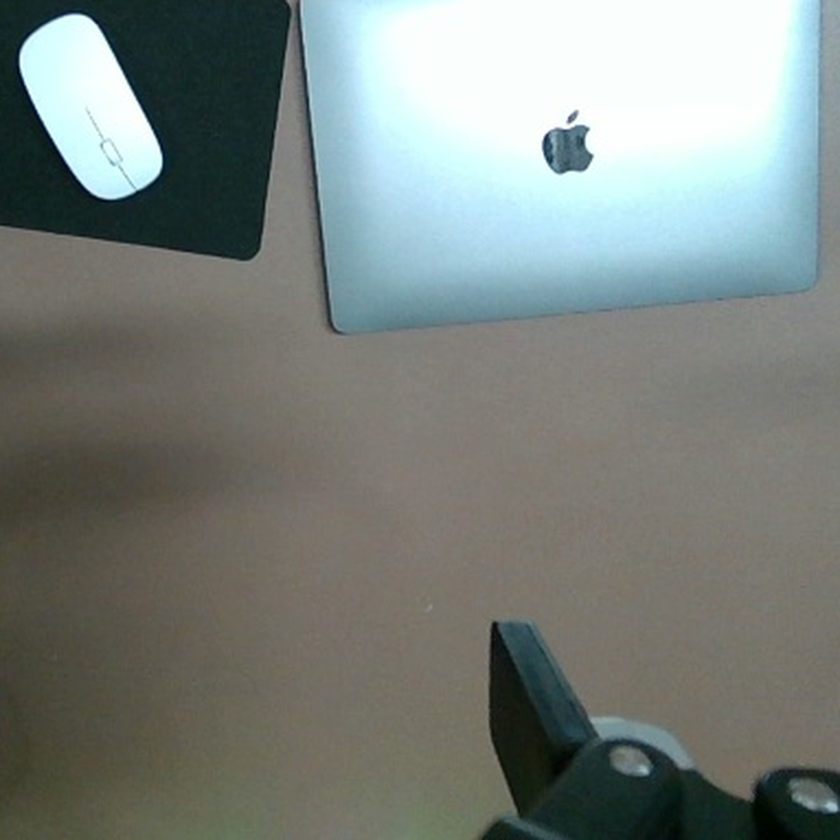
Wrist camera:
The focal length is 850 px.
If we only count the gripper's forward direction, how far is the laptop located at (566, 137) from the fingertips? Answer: Along where the gripper points, the separation between its tips and the laptop located at (566, 137) is 364 millimetres.
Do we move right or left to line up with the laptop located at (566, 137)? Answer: The side of the gripper that the laptop located at (566, 137) is on is the right.
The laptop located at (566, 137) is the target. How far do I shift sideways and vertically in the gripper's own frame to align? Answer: The alignment correction needed for the laptop located at (566, 137) in the gripper's own frame is 172 millimetres to the right and 144 millimetres up.
